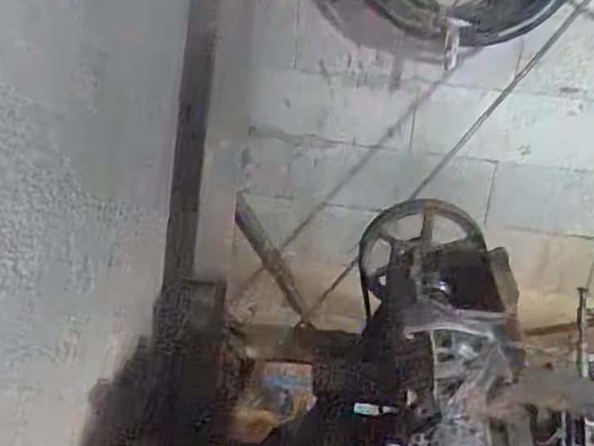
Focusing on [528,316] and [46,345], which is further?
[528,316]

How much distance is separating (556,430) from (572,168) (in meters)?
0.699

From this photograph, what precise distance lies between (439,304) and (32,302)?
76.7 cm

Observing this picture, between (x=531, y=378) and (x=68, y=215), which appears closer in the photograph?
(x=68, y=215)

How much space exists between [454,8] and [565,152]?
0.517 m

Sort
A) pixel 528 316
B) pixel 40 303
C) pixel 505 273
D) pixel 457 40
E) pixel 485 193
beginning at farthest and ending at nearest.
1. pixel 528 316
2. pixel 485 193
3. pixel 457 40
4. pixel 40 303
5. pixel 505 273

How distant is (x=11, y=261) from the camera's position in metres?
1.143

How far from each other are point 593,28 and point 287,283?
108.7cm

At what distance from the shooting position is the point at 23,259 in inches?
46.37

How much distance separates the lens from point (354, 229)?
188.5 centimetres

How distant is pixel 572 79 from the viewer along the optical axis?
4.939ft

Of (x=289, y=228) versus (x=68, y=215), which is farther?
(x=289, y=228)

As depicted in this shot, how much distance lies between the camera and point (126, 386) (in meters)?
1.630

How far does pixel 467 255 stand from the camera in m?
1.058

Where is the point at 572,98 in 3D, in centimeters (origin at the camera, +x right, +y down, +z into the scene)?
(67.8, -30.6, 155.1)

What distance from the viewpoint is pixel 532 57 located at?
4.685 feet

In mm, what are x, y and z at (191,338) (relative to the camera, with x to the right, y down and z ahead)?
(-276, 304, 1679)

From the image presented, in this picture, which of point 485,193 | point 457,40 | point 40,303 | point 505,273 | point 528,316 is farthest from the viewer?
point 528,316

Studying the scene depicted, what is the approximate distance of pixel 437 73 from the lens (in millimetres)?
1628

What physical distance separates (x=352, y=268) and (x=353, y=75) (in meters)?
0.519

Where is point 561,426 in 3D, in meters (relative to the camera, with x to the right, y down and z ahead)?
(0.694, 0.532, 1.648)

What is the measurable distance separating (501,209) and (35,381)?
4.151ft

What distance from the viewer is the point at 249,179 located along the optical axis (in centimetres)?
197.5
